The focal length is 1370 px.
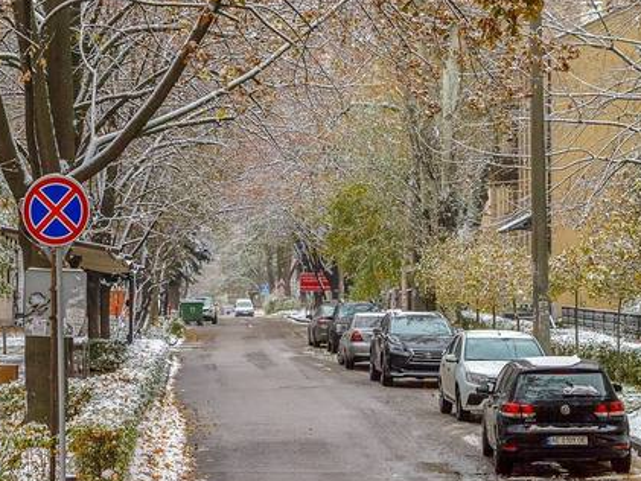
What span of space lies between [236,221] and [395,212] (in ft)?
43.6

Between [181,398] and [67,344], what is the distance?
13166 mm

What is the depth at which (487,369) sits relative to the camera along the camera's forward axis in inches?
983

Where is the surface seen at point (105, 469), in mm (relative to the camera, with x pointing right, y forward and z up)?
(-2327, 14896, -2484)

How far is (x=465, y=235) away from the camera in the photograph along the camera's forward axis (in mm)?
44868

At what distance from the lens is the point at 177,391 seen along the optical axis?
32.5 m

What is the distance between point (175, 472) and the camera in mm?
18172

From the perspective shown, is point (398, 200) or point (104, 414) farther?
point (398, 200)

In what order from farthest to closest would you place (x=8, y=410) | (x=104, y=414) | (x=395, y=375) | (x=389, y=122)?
(x=389, y=122)
(x=395, y=375)
(x=8, y=410)
(x=104, y=414)

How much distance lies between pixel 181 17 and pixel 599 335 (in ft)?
67.8

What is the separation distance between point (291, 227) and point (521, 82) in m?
54.5

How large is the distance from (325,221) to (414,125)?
1400cm

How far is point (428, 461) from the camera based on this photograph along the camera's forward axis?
760 inches

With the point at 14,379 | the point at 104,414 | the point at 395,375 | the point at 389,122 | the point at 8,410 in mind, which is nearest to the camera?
the point at 104,414

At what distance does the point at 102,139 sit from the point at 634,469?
27.7ft

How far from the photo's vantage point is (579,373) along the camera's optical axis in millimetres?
18129

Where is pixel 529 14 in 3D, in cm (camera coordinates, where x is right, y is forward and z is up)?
(162, 1059, 176)

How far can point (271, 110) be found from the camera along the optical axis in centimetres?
2421

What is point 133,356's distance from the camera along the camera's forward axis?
3176 centimetres

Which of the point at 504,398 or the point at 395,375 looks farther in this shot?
the point at 395,375

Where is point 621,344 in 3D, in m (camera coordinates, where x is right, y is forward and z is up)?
(6.79, 30.71, -2.35)

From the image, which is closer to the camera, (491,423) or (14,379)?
(491,423)

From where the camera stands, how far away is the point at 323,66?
20.0m
